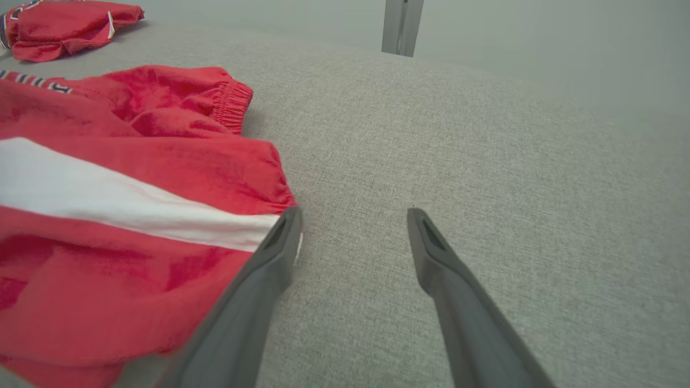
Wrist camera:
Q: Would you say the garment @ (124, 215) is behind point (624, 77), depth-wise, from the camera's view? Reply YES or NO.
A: NO
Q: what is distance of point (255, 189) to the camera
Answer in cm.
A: Around 13.1 centimetres
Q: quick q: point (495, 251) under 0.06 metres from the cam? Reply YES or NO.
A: NO
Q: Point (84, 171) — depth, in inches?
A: Around 4.5 inches
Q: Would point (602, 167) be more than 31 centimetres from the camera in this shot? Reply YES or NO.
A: NO
